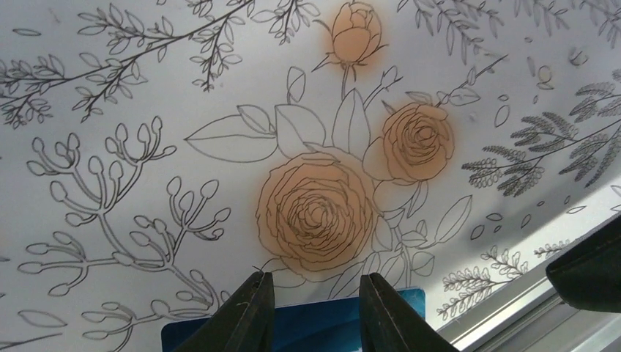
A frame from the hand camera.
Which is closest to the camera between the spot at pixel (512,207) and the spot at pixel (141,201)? spot at pixel (141,201)
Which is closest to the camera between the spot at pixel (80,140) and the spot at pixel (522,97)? spot at pixel (80,140)
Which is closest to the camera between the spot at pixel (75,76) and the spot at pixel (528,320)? spot at pixel (75,76)
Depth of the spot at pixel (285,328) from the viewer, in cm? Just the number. 10
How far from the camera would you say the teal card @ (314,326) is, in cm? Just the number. 10
